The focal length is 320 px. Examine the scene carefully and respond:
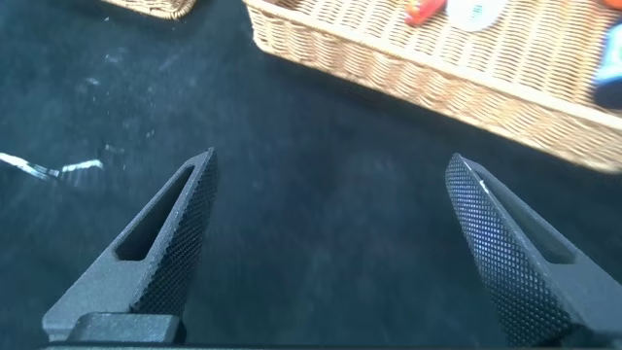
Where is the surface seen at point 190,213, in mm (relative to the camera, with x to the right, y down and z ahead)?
(-37, 11, 100)

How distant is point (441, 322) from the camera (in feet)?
0.864

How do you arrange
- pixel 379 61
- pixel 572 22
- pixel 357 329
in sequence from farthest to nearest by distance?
pixel 572 22 → pixel 379 61 → pixel 357 329

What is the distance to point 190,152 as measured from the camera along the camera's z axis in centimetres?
32.6

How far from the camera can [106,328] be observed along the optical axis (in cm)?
6.3

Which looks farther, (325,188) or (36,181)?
(36,181)

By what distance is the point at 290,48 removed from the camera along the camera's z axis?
0.332 meters

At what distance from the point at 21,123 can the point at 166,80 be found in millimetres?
169

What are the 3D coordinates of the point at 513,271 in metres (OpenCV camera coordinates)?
(0.056, 0.026, 0.085)

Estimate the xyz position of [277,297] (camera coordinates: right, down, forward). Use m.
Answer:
(-0.028, 0.106, 0.280)

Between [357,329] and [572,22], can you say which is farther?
[572,22]

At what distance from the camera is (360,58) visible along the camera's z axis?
0.300m

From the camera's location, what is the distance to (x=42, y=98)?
358 mm

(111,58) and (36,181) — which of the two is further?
(111,58)

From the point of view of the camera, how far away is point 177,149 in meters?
0.328

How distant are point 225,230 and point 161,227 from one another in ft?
0.700

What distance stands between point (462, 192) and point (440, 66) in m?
0.181

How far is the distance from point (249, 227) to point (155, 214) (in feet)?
0.690

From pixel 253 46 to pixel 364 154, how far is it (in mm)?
180

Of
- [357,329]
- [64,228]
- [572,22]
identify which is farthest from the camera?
[572,22]

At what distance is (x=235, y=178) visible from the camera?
1.032 feet

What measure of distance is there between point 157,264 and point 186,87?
31.3cm

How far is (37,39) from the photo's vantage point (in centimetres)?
38.4
